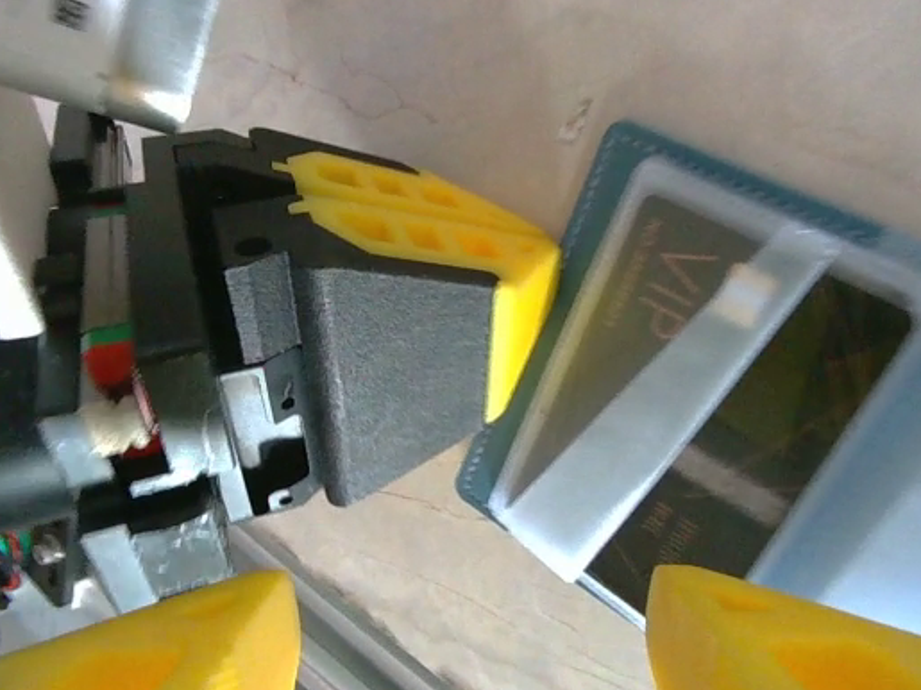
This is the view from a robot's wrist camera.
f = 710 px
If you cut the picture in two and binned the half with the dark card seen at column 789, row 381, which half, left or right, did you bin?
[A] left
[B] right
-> [B]
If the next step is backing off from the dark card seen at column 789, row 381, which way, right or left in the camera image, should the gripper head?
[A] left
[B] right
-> [A]
